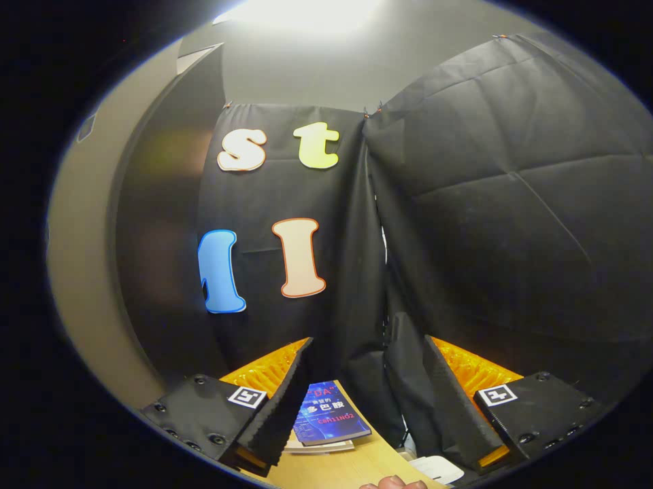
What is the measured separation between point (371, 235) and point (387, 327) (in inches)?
16.88

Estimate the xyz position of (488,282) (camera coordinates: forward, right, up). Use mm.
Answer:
(369, 343, -93)

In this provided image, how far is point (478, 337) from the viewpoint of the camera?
39.5 cm

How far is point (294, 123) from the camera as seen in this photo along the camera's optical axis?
0.830 metres

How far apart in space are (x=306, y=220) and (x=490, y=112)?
0.709m

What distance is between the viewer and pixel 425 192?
0.537 metres

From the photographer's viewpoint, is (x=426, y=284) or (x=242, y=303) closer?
(x=426, y=284)

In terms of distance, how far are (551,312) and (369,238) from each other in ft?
2.227

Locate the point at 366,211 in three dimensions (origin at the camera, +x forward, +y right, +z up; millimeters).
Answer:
(846, 158, 150)

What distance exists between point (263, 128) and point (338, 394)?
1097 millimetres

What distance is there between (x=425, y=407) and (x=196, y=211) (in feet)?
3.521

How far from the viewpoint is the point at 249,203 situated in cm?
73.6

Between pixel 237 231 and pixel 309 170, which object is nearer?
pixel 237 231

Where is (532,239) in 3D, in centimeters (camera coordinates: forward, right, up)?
(26.1, 36.3, 1.4)

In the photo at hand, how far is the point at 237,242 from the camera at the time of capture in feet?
2.328

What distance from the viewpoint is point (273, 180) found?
781mm

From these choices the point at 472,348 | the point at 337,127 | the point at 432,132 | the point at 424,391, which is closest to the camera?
the point at 472,348

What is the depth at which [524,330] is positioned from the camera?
271 millimetres

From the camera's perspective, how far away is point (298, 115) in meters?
0.839

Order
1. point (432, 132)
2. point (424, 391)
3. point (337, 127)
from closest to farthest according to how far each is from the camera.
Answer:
point (432, 132)
point (424, 391)
point (337, 127)

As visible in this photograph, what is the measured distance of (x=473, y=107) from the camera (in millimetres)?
341

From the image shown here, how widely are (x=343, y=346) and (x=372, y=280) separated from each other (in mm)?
343

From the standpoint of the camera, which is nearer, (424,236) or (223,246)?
(424,236)
